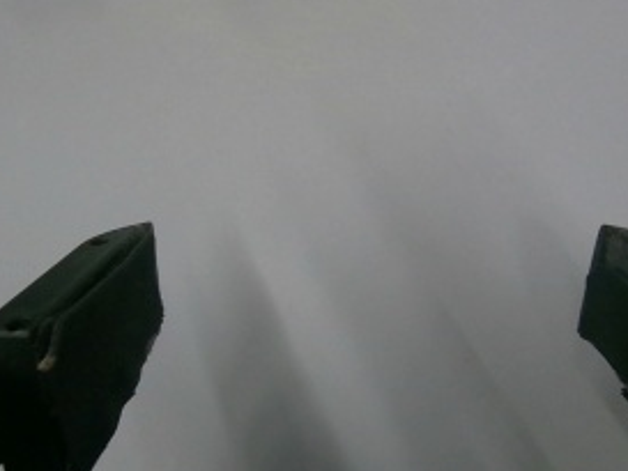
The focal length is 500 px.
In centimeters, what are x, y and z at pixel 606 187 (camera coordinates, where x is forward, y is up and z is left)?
(15.1, 1.5, -9.0)

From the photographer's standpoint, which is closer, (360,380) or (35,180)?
(360,380)

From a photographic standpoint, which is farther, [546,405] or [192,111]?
[192,111]

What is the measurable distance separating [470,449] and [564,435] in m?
0.023

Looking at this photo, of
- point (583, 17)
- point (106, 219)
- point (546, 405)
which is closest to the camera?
point (546, 405)

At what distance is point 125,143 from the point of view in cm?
17.4

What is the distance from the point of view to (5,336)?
0.202ft

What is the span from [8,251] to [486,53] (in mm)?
177

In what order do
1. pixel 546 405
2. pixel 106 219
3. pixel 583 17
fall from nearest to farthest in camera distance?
pixel 546 405
pixel 106 219
pixel 583 17

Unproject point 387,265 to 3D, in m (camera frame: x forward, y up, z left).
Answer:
(0.144, -0.009, -0.021)

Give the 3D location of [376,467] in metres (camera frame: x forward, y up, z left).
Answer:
(0.120, -0.055, -0.015)

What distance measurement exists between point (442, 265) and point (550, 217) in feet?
0.121

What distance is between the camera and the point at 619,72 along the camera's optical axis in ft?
0.569

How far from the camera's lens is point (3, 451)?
66 mm

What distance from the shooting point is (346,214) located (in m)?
0.154

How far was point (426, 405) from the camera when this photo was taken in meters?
0.125

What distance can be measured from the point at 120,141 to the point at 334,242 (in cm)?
8.6

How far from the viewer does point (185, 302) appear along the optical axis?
144 mm

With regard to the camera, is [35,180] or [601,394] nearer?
[601,394]

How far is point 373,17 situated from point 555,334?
13.6 cm

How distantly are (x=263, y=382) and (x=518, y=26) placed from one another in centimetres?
16.0

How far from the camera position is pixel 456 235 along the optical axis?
0.483 ft

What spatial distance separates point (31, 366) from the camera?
2.45 inches
